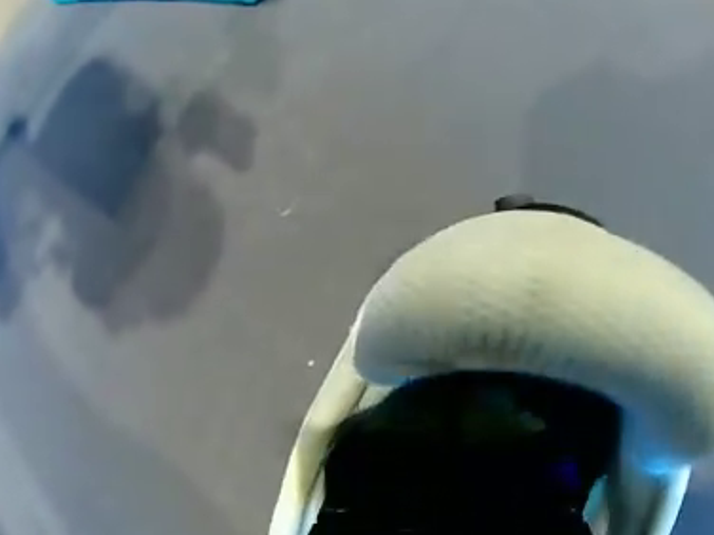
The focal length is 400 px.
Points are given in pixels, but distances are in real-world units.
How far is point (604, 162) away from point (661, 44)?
0.09 metres

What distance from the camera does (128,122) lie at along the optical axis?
20.1cm

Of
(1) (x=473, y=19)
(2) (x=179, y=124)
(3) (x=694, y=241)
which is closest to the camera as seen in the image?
(3) (x=694, y=241)

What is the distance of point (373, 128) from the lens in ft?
0.53

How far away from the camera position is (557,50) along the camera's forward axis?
0.15m

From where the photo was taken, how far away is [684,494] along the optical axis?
0.11 meters

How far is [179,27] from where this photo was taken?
20.8 centimetres

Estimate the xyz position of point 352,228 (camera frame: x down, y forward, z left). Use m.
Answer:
(-0.015, 0.156, 0.002)

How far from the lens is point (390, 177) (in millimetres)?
156

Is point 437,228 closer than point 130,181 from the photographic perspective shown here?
Yes

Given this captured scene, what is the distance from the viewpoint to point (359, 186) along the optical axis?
0.519 feet

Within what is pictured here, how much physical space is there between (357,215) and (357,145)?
0.101 feet

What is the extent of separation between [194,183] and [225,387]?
0.307 feet

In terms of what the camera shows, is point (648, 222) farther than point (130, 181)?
No

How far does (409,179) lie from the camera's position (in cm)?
15.4

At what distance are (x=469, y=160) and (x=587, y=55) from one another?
0.08 m

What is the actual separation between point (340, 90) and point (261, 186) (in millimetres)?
56

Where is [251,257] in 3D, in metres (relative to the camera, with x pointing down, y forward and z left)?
(-0.004, 0.165, 0.045)

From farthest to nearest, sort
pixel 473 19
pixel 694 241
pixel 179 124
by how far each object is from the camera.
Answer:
pixel 179 124 → pixel 473 19 → pixel 694 241

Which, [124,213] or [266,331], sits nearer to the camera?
[266,331]

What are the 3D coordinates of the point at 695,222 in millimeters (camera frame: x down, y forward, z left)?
(-18, 122, -139)

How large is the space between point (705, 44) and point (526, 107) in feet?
0.41

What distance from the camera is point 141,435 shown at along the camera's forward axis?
16.8 cm
